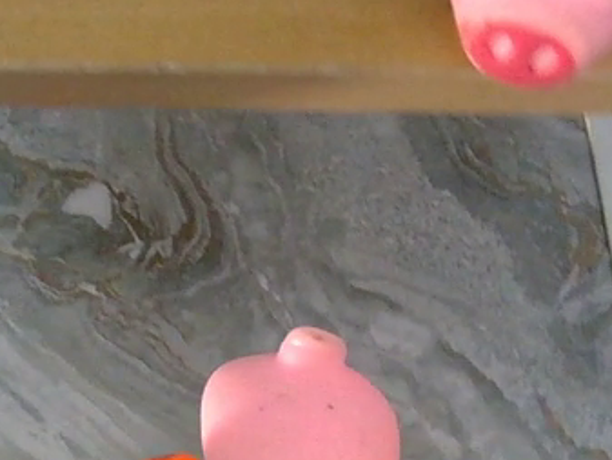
camera distance difference the point at (518, 59) vs the pink pig at (296, 439) (centimetres):
3.2
depth at the point at (98, 317) (centimetres):
26.4
camera-to-point at (594, 251) distance (centimetres):
28.7
